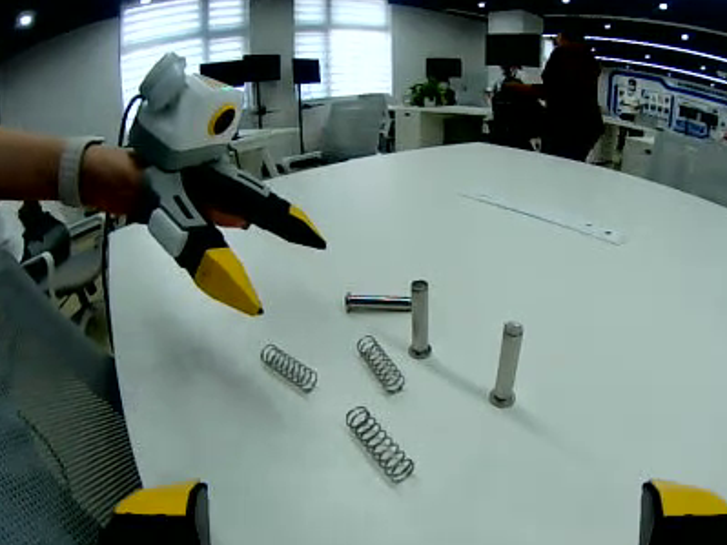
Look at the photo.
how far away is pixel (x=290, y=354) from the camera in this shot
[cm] 29.6 centimeters
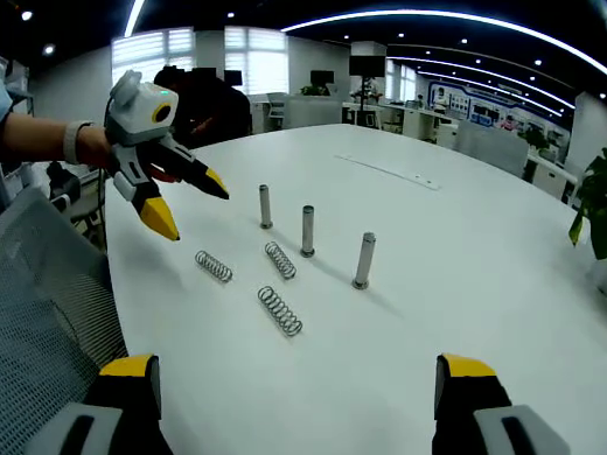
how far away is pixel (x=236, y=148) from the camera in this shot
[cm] 74.8 centimeters
